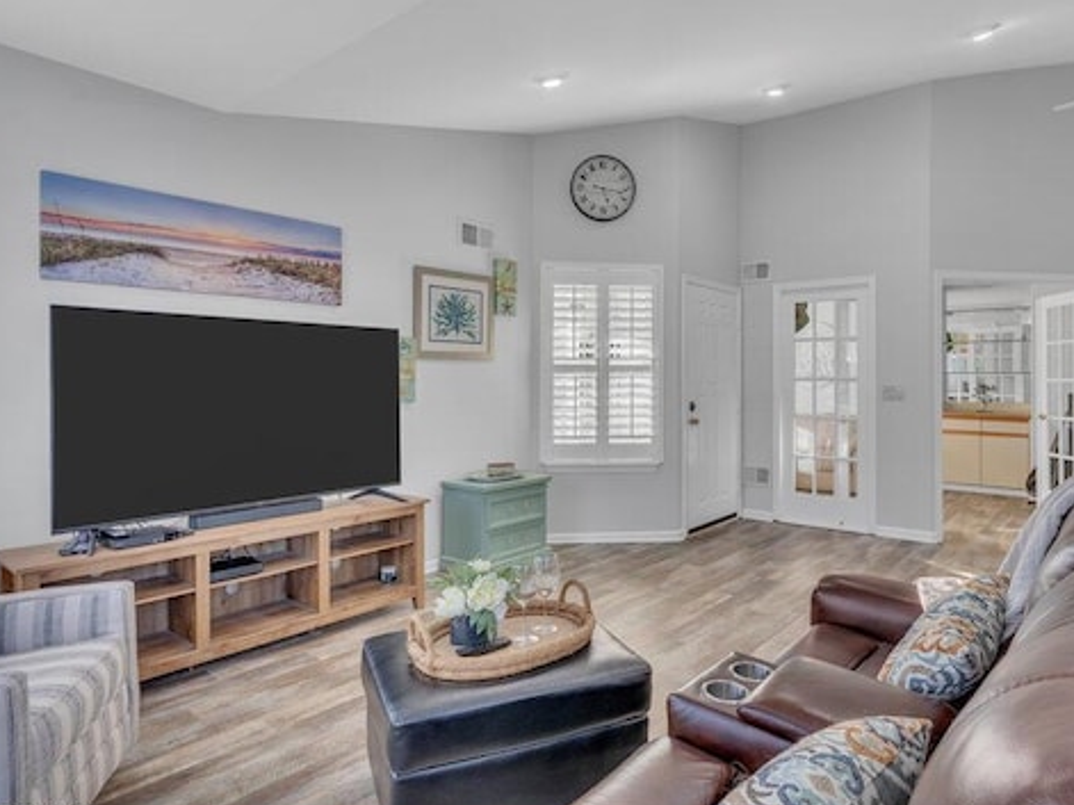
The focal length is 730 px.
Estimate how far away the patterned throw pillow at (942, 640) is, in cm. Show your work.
Opposite edges: (974, 576), (924, 697)
Actual size ≈ 27.5 cm
Size in pixels = √((974 - 924)² + (697 - 576)²) = 131 px
Depth = focal length × actual size / size in pixels = 730 × 27.5 / 131 = 153.2 cm
